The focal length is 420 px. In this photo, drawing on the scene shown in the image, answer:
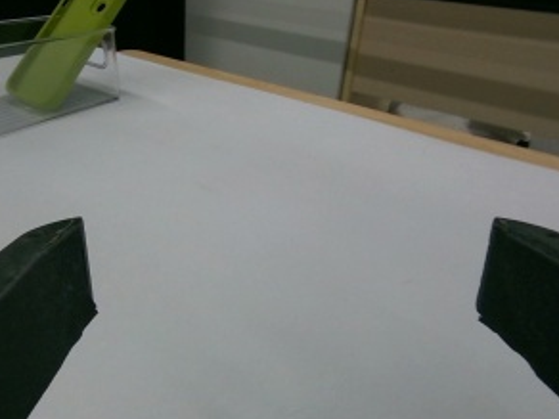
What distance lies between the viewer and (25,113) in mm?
363

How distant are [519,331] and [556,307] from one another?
0.011 meters

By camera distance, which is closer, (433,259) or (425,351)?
(425,351)

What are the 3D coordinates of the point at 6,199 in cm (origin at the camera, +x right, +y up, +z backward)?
(-18.4, 0.6, -26.5)

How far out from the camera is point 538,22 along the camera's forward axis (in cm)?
116.8

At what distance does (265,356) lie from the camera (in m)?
0.186

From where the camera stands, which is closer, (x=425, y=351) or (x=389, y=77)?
(x=425, y=351)

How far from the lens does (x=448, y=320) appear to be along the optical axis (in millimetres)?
217

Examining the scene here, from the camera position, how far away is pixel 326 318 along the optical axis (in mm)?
208

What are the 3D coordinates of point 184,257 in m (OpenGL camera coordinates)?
(-0.055, -0.027, -0.235)

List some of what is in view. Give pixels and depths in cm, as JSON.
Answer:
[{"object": "case", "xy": [66, 44], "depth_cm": 36.9}]

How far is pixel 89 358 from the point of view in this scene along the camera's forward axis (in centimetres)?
17.4

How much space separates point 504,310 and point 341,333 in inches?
4.68

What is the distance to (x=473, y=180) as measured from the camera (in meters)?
0.346

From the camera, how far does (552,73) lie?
121.1 centimetres

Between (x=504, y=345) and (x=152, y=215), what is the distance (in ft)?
0.682

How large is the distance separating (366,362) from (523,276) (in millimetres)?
119

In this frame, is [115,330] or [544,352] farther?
[115,330]
